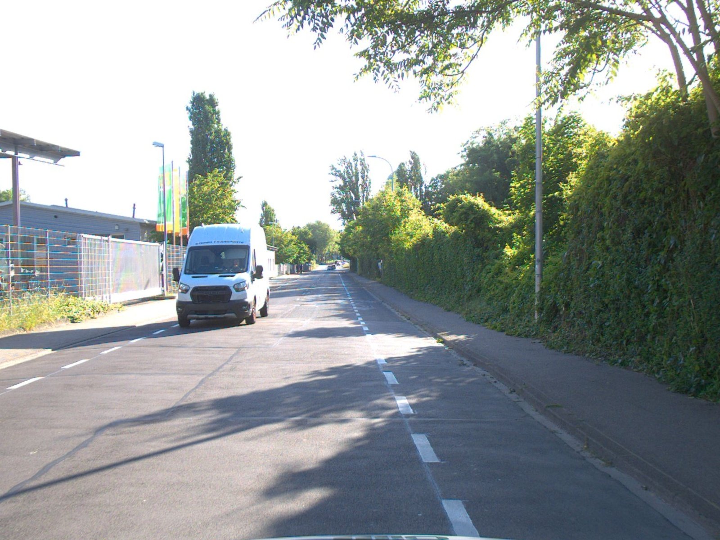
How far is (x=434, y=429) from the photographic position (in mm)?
7096

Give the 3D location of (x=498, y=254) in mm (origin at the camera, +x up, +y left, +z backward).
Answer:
(456, -4145, -21808)

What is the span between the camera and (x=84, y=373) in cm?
1122

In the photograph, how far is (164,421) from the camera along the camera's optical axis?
7452 mm

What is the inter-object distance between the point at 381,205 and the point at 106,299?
2696cm

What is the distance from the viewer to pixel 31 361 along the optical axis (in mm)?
13757

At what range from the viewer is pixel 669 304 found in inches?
360

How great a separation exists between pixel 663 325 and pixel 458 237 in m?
16.0

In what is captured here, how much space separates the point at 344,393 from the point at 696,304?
4234 mm

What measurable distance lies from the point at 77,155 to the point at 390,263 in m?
28.2

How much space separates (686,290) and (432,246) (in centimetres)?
2278

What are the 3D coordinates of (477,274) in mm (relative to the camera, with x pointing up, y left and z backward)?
(-124, -3603, -22282)

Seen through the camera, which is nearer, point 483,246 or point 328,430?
point 328,430

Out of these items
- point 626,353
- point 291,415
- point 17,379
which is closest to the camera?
point 291,415

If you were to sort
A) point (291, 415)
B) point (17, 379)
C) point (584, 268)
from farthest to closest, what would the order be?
1. point (584, 268)
2. point (17, 379)
3. point (291, 415)

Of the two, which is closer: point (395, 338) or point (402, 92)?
point (402, 92)

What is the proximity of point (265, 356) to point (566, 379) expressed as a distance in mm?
5603

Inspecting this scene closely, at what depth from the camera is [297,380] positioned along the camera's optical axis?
33.2 feet

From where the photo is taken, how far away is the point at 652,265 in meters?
9.65

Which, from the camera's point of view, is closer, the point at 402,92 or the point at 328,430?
the point at 328,430

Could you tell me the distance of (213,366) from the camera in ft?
38.8

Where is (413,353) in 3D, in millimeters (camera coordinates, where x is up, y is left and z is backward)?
(-1447, -979, -13308)

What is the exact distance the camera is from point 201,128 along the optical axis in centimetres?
5613
